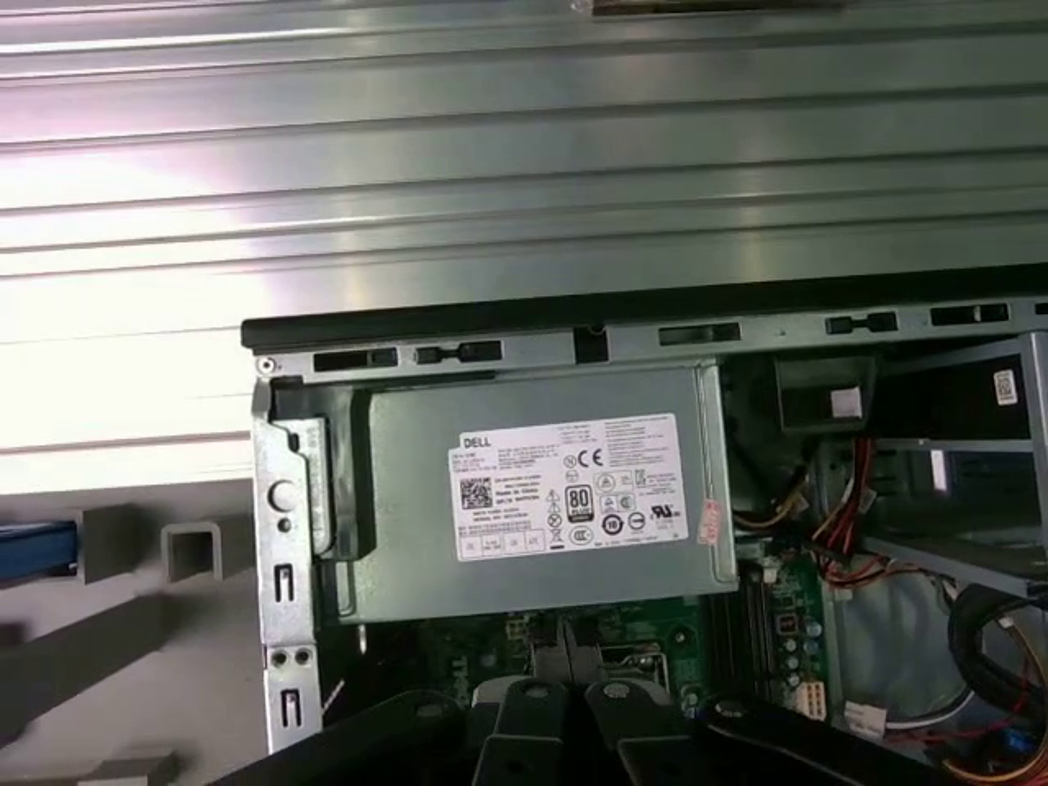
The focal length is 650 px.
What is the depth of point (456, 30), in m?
0.389
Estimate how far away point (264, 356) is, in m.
0.207
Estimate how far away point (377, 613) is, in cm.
21.3
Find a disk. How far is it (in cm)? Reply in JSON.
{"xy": [31, 549], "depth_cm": 29.7}
